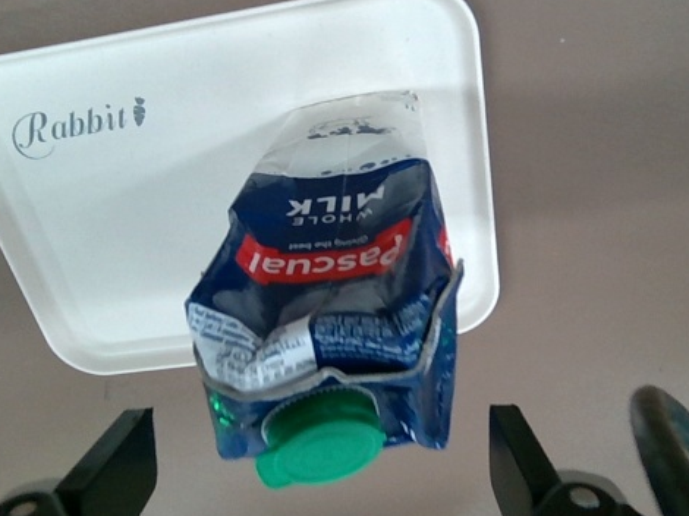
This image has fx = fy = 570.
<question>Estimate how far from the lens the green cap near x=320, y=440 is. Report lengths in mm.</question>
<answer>141</answer>
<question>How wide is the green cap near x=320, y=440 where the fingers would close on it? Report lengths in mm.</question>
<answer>35</answer>
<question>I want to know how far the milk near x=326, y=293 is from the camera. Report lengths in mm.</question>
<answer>150</answer>
